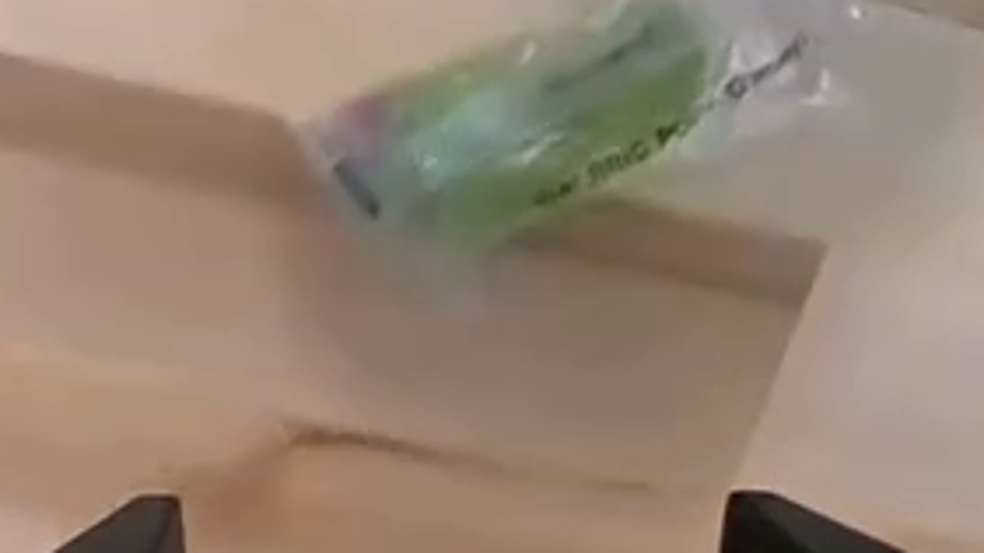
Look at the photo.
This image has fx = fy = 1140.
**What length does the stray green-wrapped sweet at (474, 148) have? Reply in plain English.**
Probably 5.7 cm.

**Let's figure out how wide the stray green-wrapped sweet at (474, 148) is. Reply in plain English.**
Approximately 2.5 cm.

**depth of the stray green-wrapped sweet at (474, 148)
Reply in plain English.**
I'd estimate 16.2 cm.

